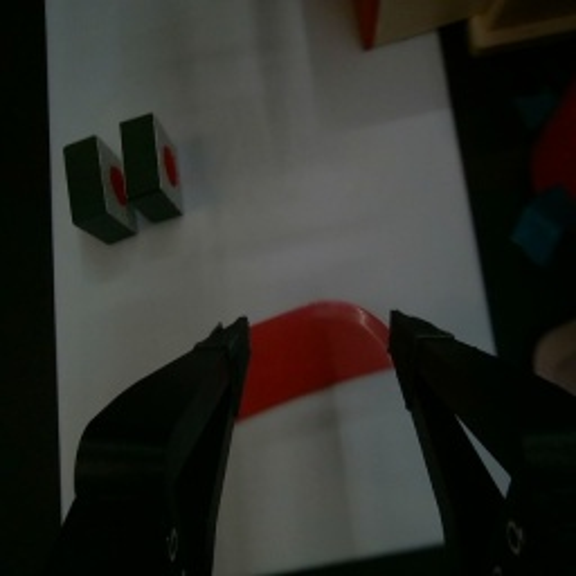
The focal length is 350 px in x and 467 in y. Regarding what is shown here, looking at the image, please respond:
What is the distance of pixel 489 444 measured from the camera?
80mm

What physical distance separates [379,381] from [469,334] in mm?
56

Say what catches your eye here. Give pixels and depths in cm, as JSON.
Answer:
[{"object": "red knife", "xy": [316, 361], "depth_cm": 20.5}]

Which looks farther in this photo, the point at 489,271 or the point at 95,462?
the point at 489,271

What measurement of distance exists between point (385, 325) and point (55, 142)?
0.23m

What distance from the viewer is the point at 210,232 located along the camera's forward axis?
21.7 cm

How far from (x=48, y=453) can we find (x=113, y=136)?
15.1 centimetres

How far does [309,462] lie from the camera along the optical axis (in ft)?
0.65

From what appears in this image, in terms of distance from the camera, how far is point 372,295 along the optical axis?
0.21 meters

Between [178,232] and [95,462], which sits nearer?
[95,462]

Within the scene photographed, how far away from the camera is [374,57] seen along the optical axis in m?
0.22

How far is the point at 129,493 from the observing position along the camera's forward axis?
7.1 cm

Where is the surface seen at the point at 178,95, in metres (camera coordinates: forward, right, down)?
(0.228, -0.073, -0.094)

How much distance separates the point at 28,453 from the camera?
0.21 meters

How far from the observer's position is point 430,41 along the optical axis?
0.22 m

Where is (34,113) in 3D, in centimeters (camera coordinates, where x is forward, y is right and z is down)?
(23.1, -16.9, -8.7)

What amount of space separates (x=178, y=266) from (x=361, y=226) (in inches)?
4.43
